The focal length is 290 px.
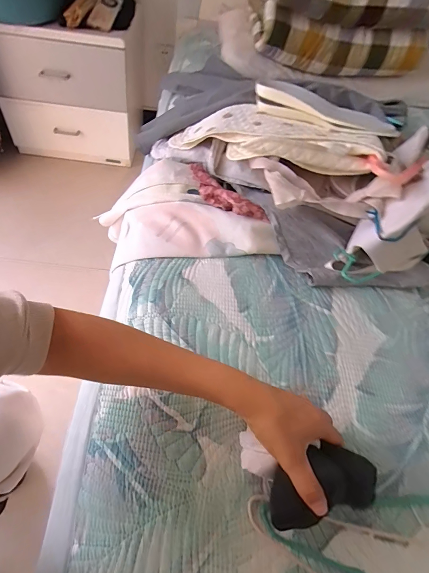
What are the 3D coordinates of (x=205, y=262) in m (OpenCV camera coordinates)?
(-0.020, -0.040, 0.501)

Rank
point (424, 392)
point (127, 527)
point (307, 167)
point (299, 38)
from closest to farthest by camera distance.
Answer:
point (127, 527), point (424, 392), point (307, 167), point (299, 38)

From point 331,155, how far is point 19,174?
1.41 m

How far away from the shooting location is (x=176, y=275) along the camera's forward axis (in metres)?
0.48

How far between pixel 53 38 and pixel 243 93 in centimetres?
89.6

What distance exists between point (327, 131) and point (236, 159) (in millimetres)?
175

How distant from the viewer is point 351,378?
1.410 ft

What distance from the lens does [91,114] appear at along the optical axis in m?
1.13

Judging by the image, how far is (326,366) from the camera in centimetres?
43.2

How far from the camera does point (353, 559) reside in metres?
0.32

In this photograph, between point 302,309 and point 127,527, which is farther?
point 302,309

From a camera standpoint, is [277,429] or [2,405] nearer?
[277,429]

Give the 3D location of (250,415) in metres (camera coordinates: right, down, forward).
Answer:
(0.031, 0.123, 0.290)

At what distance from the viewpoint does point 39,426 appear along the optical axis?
40.2 centimetres

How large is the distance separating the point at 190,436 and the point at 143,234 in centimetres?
34.3

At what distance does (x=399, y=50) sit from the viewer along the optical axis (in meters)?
0.87

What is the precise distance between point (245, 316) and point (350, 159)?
282 millimetres

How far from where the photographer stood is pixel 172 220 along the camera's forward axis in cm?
53.5

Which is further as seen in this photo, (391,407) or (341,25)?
(341,25)

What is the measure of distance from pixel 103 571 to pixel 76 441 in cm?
13.2

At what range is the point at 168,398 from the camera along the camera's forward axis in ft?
1.21

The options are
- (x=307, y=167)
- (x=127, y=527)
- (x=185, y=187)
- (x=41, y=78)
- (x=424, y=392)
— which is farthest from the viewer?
(x=41, y=78)

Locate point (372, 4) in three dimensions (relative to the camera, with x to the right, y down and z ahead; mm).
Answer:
(360, -666, 766)
